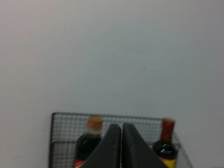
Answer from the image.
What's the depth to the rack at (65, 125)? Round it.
56 centimeters
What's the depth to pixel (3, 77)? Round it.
52 centimeters
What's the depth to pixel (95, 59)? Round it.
54 centimeters
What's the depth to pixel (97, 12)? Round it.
53 centimeters
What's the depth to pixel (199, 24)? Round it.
59 centimeters
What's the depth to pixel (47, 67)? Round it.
53 centimeters
